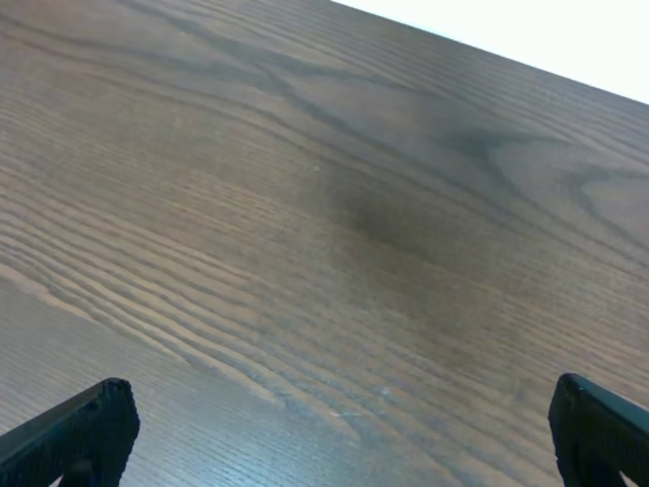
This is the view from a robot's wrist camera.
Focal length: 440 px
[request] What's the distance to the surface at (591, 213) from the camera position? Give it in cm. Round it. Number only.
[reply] 35
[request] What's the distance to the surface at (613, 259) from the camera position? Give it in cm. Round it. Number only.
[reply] 34
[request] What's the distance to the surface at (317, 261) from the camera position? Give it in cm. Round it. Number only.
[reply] 34
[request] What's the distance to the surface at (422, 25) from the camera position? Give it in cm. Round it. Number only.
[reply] 40
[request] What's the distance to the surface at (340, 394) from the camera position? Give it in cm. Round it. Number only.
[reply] 31
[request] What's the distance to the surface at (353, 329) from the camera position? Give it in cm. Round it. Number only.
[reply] 32
